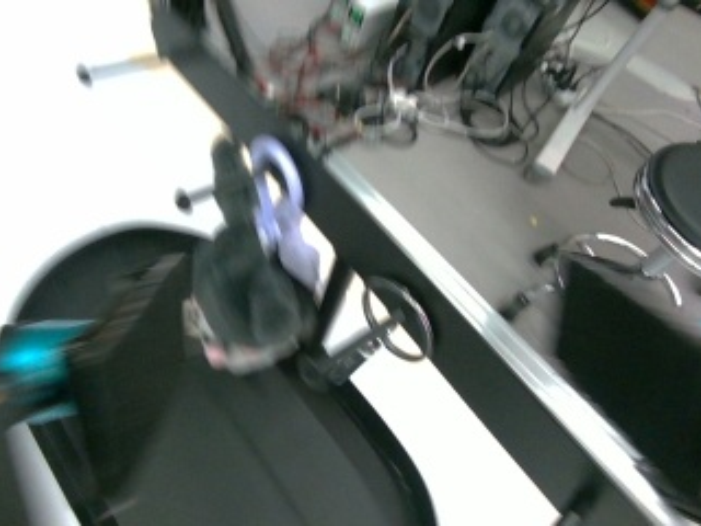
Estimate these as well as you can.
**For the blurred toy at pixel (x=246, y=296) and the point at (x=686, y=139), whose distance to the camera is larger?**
point at (x=686, y=139)

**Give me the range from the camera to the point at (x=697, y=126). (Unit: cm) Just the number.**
189.1

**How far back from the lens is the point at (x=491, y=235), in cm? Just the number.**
134.0

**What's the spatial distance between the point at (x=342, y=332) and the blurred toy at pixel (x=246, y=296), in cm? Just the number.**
15.0

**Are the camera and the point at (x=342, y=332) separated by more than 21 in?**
no

